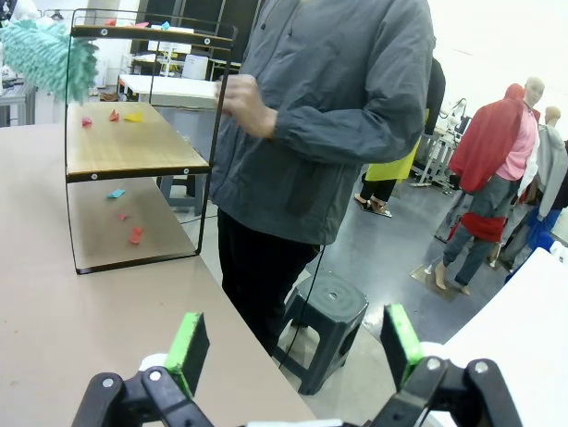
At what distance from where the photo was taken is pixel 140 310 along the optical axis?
0.410 m

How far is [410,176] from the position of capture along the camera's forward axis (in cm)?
482.4

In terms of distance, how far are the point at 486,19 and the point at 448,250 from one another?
4.602m

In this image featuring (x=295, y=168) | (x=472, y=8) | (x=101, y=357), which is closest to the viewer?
(x=101, y=357)

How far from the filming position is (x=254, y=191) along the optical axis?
683 mm

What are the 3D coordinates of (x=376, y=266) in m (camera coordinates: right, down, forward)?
(0.669, 0.377, 2.314)

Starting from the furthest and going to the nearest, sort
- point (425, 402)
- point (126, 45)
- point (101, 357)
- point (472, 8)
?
point (126, 45), point (472, 8), point (101, 357), point (425, 402)

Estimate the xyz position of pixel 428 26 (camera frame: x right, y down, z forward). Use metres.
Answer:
(0.256, -0.332, 0.486)

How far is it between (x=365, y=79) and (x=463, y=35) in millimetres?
5775

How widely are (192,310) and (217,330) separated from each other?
48mm

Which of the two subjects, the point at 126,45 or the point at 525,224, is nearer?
the point at 525,224

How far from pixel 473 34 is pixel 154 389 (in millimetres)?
6300

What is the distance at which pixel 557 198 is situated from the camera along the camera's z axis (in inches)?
94.52

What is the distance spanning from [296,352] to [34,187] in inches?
46.93

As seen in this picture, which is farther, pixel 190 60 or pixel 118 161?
pixel 190 60

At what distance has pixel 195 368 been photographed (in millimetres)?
113

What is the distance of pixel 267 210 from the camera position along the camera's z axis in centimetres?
68.5

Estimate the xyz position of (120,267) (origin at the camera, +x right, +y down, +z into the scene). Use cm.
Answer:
(-25.2, 8.2, 46.8)

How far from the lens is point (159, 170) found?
43.3cm

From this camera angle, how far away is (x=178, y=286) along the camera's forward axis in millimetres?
475

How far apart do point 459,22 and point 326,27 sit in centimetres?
583.2

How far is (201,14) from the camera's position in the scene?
5593 mm

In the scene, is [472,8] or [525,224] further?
[472,8]
